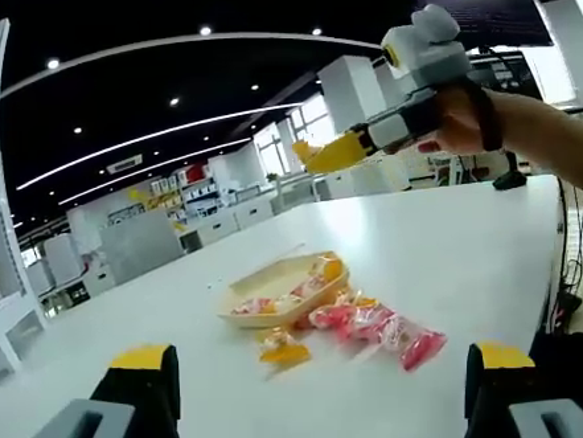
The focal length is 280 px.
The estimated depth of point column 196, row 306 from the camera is 0.53 m.
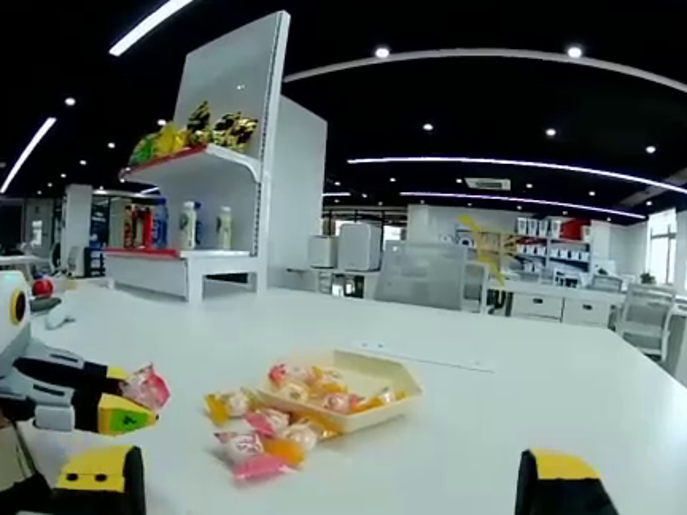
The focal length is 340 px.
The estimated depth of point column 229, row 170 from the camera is 1.24 m.
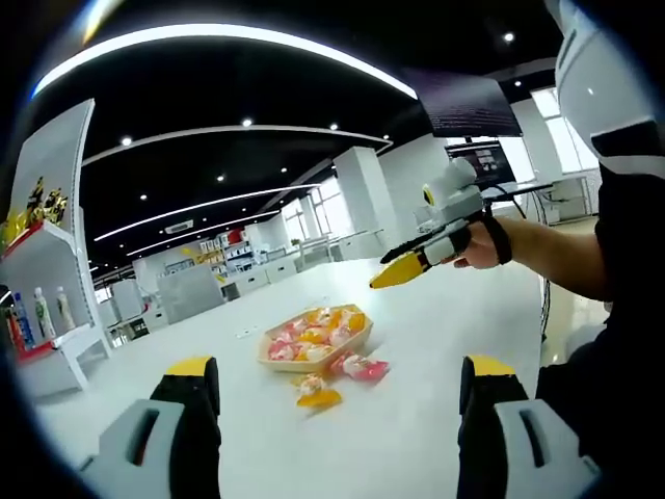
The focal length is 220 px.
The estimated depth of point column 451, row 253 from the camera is 0.22 m.
